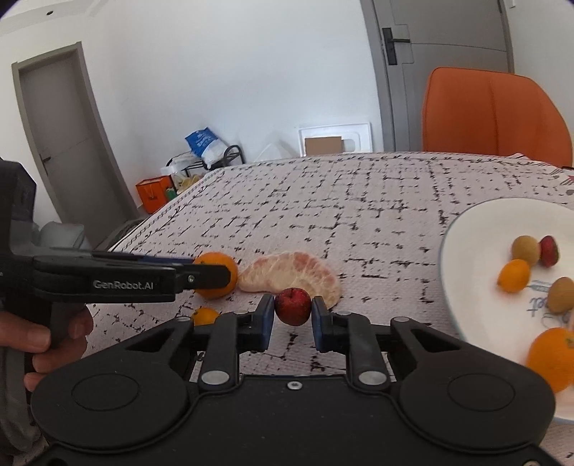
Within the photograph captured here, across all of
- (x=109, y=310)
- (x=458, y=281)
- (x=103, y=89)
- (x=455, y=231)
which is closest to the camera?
(x=458, y=281)

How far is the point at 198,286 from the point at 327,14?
5.473ft

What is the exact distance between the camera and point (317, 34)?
1.248 metres

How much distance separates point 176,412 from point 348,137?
169.9cm

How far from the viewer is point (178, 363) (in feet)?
0.222

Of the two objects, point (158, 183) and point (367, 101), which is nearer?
point (367, 101)

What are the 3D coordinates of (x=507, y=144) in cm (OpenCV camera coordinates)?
(56.9, -24.8, 51.7)

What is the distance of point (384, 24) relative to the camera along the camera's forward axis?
108.3 cm

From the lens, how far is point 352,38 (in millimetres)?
1206

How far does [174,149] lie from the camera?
204.7cm

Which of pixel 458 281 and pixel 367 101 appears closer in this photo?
pixel 458 281

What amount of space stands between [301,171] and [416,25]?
139.2 centimetres

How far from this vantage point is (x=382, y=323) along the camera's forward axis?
0.166 m

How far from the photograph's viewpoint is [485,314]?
140 mm

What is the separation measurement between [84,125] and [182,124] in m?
1.078

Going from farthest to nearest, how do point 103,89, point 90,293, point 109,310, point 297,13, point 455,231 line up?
point 103,89 > point 297,13 > point 109,310 > point 455,231 > point 90,293

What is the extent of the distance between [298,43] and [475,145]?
1.300m

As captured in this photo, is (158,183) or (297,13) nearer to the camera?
(297,13)

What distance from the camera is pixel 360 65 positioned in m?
1.295

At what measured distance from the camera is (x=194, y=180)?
194.5cm

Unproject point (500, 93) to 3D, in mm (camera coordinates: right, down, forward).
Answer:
(555, -385, 479)

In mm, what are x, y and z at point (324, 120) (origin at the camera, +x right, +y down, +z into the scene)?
(189, -731, 1577)

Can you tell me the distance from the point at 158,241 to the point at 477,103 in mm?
761
